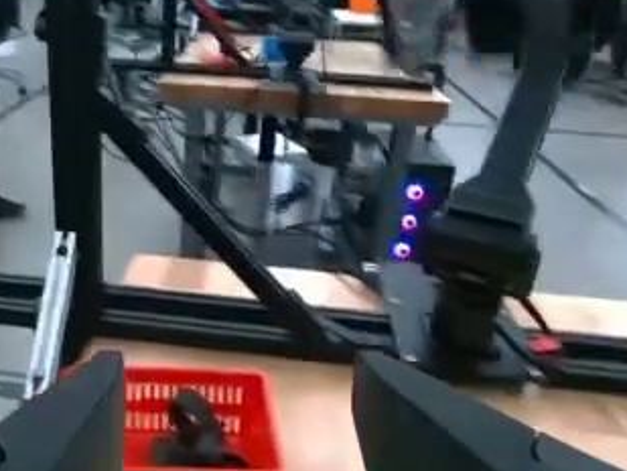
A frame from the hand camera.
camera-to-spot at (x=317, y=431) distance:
0.537 m
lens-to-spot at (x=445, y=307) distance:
0.635 m
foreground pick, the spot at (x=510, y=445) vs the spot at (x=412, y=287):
The spot at (x=510, y=445)
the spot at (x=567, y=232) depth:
3.339 m
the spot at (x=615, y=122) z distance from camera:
5.166 m
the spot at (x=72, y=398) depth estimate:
0.080 m
